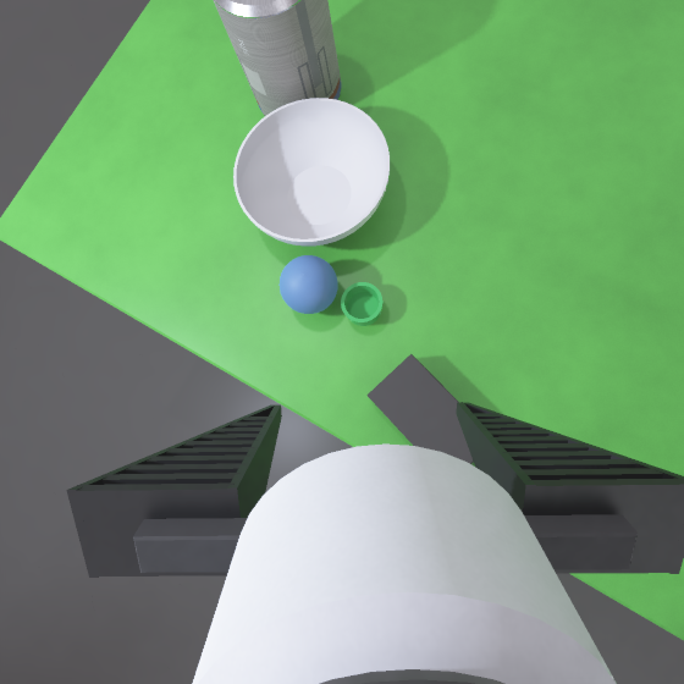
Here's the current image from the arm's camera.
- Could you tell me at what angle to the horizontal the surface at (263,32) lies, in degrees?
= 90
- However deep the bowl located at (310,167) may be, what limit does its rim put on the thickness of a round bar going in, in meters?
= 0.112
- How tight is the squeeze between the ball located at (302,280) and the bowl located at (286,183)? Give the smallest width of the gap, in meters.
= 0.007
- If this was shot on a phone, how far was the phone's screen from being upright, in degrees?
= 77
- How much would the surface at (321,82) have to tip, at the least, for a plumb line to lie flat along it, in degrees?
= 0
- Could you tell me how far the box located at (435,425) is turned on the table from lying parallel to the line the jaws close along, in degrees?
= 48
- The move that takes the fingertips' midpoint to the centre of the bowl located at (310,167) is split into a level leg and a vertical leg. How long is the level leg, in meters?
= 0.187
